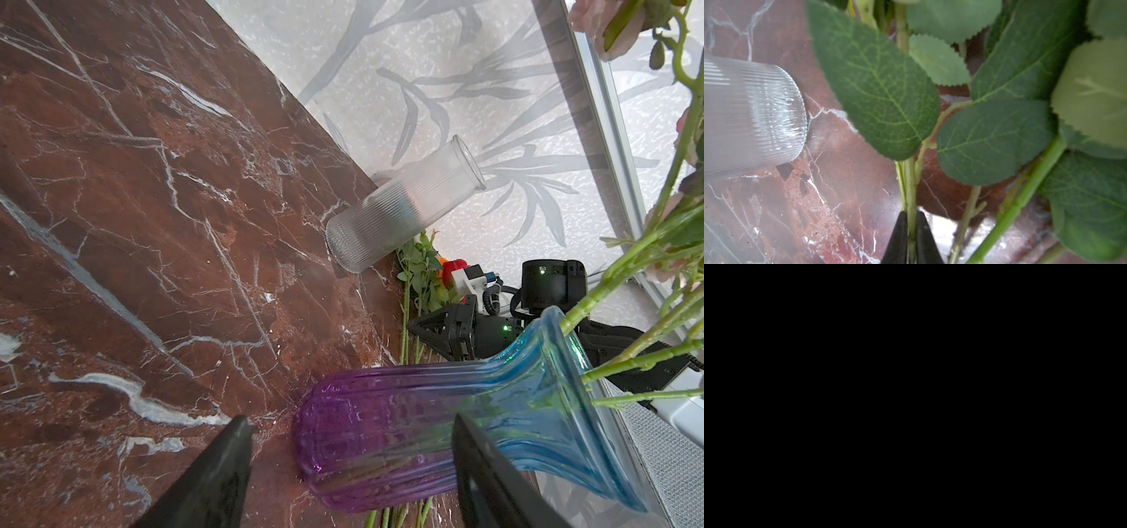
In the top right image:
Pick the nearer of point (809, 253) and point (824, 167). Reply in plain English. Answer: For point (809, 253) versus point (824, 167), closer to the camera is point (824, 167).
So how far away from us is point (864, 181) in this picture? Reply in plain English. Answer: The camera sees point (864, 181) at a depth of 4.7 in.
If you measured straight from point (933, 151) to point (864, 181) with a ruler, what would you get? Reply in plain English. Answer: Measured point to point, point (933, 151) and point (864, 181) are 2.5 in apart.
